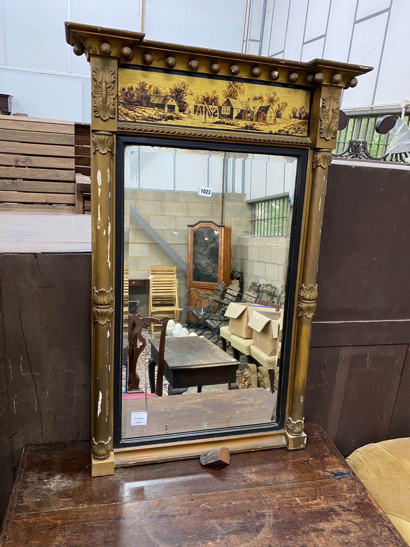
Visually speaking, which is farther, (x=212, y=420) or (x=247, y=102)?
(x=212, y=420)

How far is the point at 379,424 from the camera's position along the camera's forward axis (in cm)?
162

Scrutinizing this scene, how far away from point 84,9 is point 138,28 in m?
0.84

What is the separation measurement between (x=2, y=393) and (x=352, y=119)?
13.8ft

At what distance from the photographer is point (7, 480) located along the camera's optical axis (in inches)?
47.6

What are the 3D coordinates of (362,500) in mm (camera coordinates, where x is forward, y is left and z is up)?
(1059, -470, -677)

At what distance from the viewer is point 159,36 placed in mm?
5753

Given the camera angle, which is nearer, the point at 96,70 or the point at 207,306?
the point at 96,70

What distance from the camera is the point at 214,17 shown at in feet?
18.8

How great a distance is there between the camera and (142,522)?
929mm

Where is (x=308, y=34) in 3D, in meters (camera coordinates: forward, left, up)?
(4.73, -1.37, 3.14)

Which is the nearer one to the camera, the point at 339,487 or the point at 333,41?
the point at 339,487

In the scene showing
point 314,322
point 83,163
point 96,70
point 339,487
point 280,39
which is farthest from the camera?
point 280,39

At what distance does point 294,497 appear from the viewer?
3.42 ft

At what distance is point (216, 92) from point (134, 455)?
1.11 meters

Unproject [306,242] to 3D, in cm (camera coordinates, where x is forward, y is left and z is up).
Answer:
(114, -32, 10)

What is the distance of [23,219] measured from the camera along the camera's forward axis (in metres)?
2.25

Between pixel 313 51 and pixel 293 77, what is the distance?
4.55 m

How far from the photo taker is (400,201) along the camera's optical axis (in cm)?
142

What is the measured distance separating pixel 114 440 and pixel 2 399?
39cm

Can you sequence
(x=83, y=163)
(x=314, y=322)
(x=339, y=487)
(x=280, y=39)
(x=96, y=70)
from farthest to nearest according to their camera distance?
(x=280, y=39) > (x=83, y=163) > (x=314, y=322) > (x=339, y=487) > (x=96, y=70)

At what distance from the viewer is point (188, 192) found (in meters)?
1.10

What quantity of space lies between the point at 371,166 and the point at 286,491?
118cm
